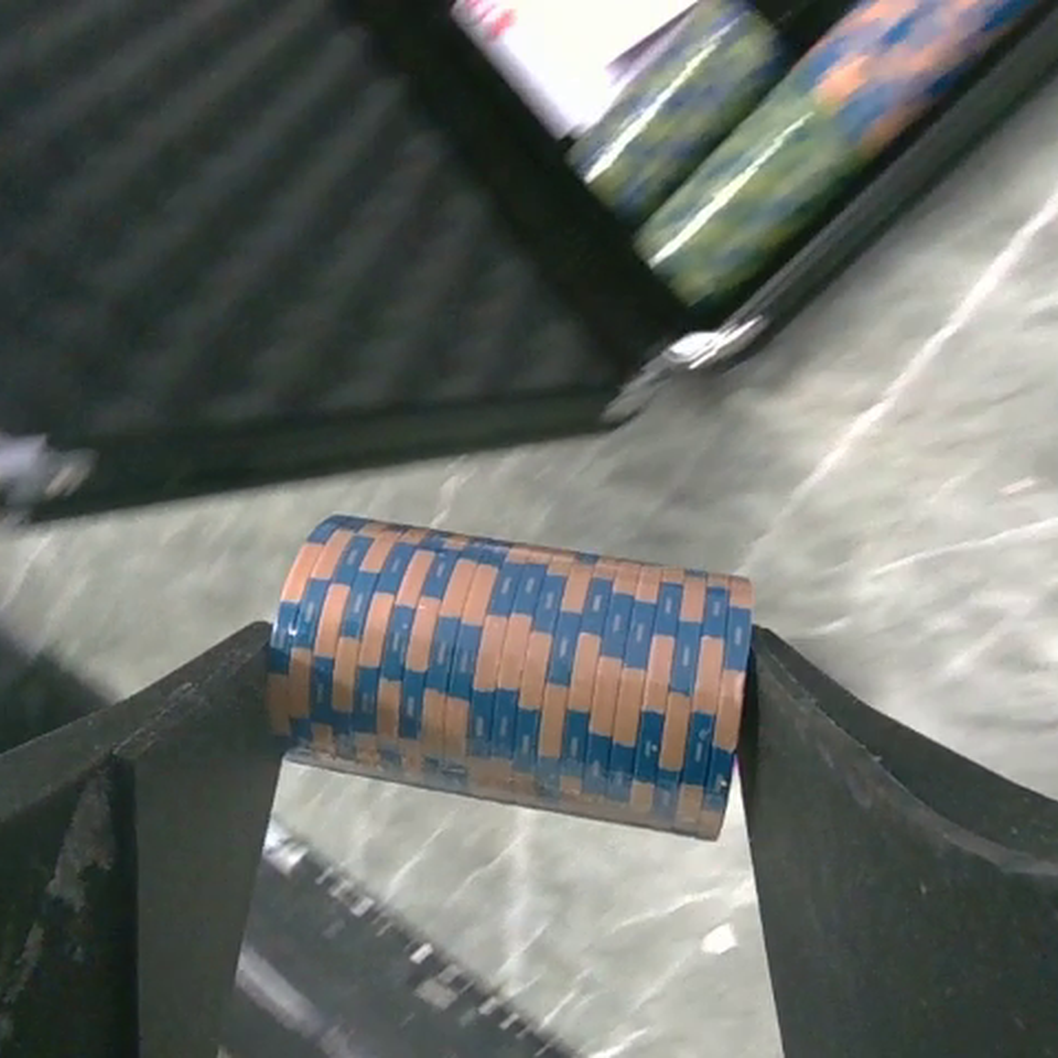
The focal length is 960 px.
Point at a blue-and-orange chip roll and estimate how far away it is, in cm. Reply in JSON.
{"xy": [508, 673], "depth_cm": 13.1}
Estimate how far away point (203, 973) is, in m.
0.106
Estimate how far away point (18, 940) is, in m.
0.070
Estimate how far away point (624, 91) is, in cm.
32.4
